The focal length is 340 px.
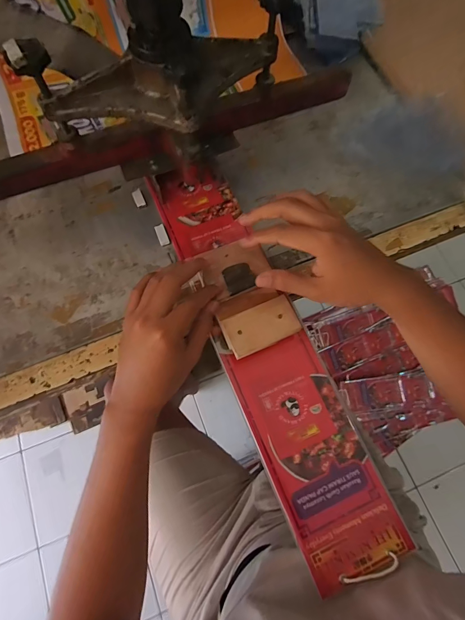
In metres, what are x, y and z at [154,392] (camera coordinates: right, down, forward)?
(-0.077, 0.082, 0.342)

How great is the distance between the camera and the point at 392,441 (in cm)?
123.6

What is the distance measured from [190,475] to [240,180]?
0.472 m

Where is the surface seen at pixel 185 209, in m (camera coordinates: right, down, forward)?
(-0.064, -0.137, 0.467)

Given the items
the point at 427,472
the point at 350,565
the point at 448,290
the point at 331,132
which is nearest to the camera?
the point at 350,565

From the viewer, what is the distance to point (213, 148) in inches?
17.83

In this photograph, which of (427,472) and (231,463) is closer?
(231,463)

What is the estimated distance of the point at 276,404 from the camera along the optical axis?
385mm

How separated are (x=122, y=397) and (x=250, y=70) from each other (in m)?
0.374

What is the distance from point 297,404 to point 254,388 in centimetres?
5.1

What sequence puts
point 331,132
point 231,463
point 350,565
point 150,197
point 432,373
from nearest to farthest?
point 350,565
point 432,373
point 150,197
point 331,132
point 231,463

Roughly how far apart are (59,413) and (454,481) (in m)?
1.404

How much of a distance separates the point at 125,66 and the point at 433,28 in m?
0.654

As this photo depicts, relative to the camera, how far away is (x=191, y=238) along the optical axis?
451mm

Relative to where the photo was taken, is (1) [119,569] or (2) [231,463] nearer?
(1) [119,569]

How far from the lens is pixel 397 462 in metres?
1.232

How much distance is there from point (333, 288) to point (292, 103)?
276 mm

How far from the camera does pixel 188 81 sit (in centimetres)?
30.0

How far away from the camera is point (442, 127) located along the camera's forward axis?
0.528m

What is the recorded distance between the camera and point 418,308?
14.16 inches

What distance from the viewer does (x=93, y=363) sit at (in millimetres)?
398

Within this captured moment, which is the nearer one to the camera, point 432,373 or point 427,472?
point 432,373

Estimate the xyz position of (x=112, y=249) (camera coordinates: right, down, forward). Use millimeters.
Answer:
(-156, -78, 446)
